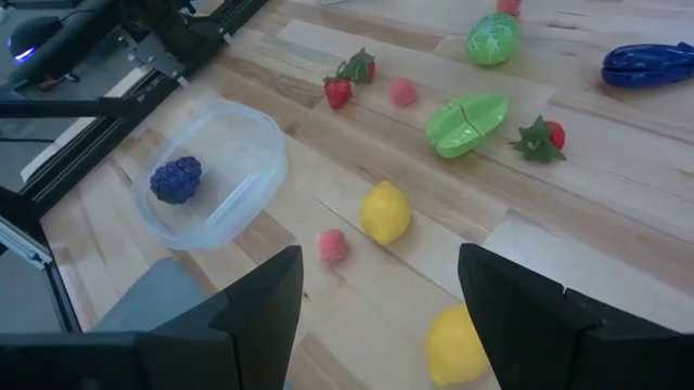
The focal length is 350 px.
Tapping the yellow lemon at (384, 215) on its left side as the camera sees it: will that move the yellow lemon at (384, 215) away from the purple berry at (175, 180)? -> yes
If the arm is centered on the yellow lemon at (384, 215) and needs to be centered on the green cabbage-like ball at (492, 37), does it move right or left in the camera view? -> right
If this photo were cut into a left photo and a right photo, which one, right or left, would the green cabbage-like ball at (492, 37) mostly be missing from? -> left
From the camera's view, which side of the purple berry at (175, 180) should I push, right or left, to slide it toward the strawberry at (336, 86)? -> left
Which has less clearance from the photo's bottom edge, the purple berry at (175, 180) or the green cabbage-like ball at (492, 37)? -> the purple berry
